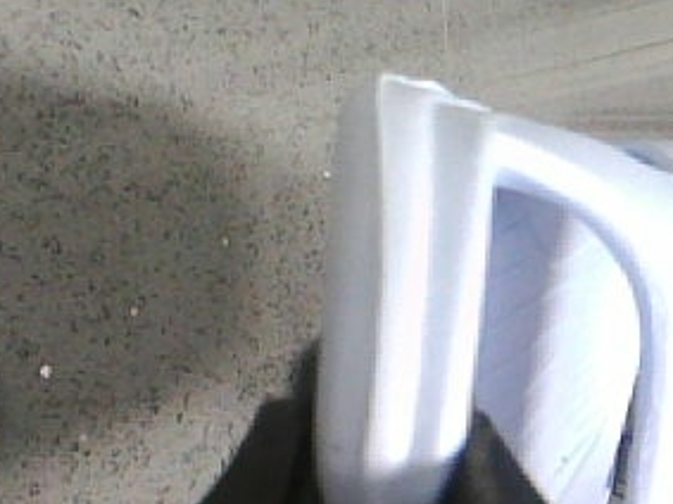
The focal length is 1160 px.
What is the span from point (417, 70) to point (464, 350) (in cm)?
43.9

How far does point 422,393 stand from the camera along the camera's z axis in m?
0.101

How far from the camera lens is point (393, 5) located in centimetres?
52.4

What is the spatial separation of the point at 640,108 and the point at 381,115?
0.760m

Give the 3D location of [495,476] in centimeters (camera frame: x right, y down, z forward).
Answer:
(1.3, 1.9, 9.7)

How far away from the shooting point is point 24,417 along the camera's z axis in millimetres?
303

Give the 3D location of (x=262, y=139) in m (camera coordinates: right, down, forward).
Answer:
(-0.026, -0.040, 0.416)

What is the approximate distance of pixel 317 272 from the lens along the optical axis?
1.416 ft

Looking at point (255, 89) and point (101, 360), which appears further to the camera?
point (255, 89)

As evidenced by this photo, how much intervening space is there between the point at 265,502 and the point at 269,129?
33.8cm

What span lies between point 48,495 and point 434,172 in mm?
224

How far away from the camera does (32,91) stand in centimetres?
32.4

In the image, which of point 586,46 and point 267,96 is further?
point 586,46

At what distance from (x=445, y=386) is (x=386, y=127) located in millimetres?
27

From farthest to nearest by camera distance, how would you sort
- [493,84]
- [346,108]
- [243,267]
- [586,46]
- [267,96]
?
[586,46] > [493,84] > [267,96] > [243,267] > [346,108]

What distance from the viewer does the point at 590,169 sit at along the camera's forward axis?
136 mm

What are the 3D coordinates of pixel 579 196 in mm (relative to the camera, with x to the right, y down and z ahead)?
(28, -7, 135)

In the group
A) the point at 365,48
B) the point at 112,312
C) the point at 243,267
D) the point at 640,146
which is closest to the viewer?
the point at 640,146

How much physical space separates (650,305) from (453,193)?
4.8 centimetres

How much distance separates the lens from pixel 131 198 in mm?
352

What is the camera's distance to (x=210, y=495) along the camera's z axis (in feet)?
0.305

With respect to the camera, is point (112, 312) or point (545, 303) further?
point (112, 312)

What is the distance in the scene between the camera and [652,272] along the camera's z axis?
0.472 feet
